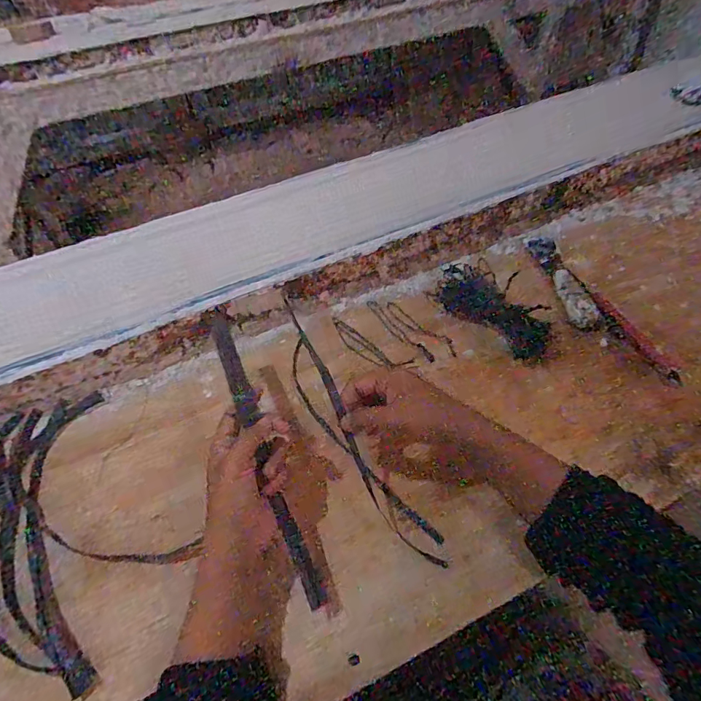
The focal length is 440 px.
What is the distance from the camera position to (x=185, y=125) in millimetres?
1277

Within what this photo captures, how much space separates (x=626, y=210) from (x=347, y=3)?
105.2 centimetres

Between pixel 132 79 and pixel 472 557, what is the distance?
4.379 feet

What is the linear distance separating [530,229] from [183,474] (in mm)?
549

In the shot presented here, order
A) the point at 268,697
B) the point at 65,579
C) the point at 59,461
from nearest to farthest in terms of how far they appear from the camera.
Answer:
the point at 268,697, the point at 65,579, the point at 59,461

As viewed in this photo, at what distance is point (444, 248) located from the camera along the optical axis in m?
0.596

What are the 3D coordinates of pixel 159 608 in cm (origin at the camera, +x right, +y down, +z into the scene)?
(-15.9, 21.7, 38.0)

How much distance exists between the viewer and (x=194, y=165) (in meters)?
1.360

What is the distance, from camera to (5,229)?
49.05 inches

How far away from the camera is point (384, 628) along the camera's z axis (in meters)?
0.360

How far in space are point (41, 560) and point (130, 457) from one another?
0.357ft

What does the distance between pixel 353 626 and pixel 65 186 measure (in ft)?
4.499

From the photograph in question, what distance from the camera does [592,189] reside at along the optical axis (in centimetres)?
63.4

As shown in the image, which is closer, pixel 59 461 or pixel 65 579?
pixel 65 579

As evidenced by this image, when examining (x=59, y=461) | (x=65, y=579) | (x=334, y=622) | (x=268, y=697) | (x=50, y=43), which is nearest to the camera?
(x=268, y=697)

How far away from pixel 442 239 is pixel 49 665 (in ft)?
1.919

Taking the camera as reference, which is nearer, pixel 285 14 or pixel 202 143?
pixel 285 14

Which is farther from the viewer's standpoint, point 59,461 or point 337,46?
point 337,46

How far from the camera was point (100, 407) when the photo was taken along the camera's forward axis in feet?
1.625

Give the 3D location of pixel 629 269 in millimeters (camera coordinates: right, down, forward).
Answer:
(376, -108, 574)

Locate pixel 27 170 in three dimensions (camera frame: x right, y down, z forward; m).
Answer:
(-0.836, -0.467, 1.186)

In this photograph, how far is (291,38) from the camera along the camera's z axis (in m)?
1.190

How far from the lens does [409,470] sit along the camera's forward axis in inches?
16.75
